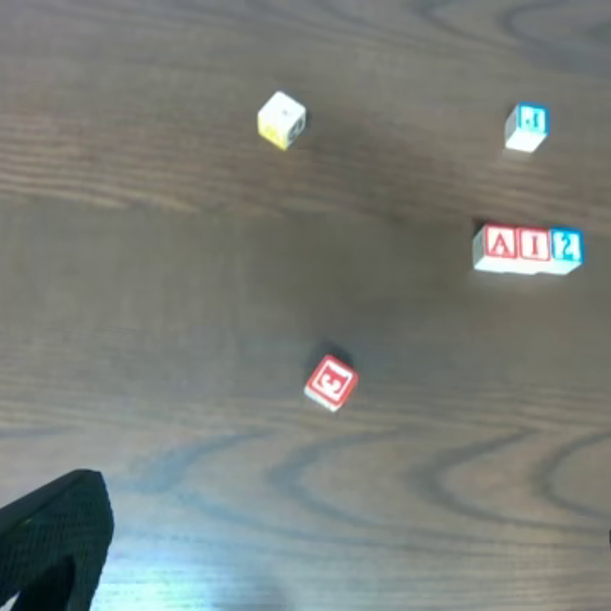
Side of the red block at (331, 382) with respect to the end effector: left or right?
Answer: left
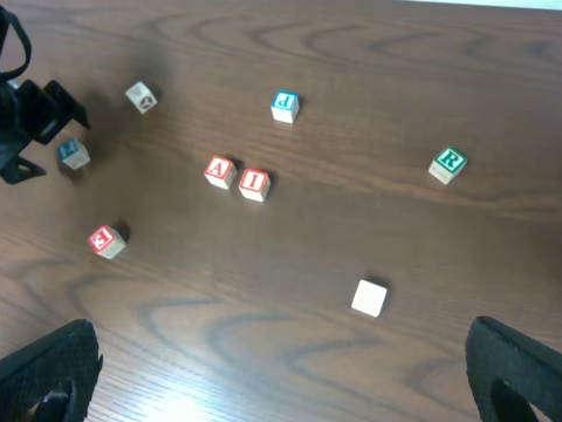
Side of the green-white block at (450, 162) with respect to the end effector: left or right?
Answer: right
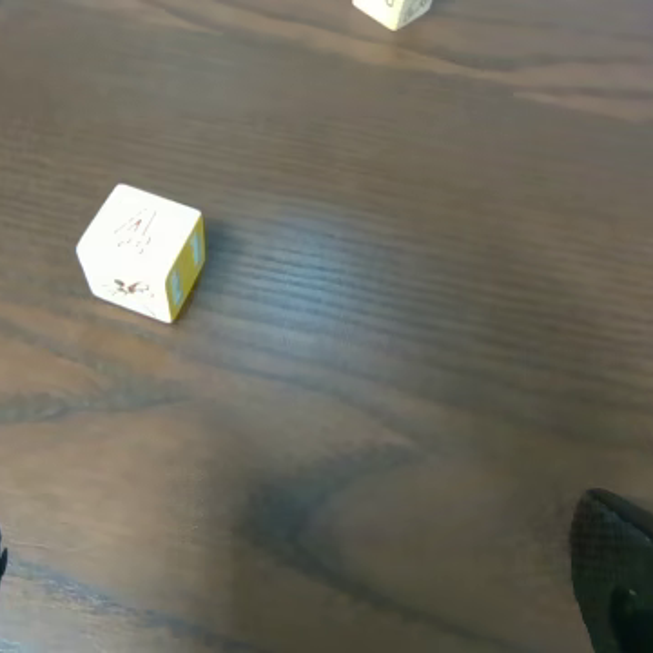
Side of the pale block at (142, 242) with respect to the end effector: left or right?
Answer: left
